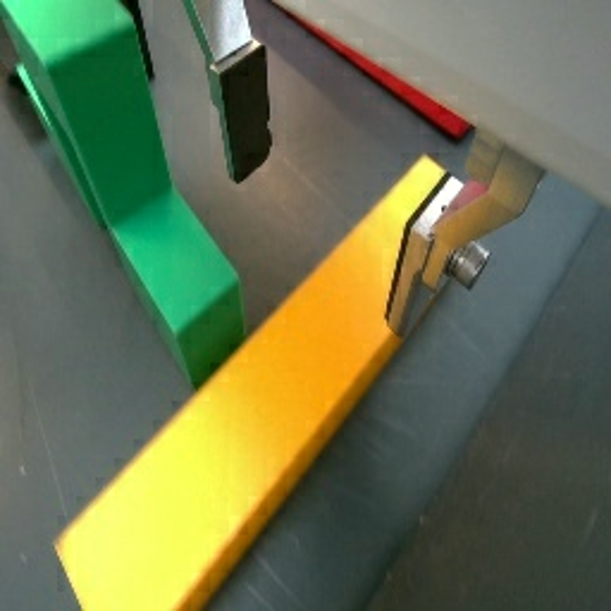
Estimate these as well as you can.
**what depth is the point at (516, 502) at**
13.0 cm

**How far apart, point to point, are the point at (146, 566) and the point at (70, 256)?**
14.5 cm

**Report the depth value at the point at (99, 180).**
14.2 cm

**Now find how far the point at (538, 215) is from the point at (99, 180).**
24.4 cm

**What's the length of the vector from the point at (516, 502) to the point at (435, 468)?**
3.8 cm

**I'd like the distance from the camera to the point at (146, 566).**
11.3 cm

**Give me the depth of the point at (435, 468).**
16.5 cm

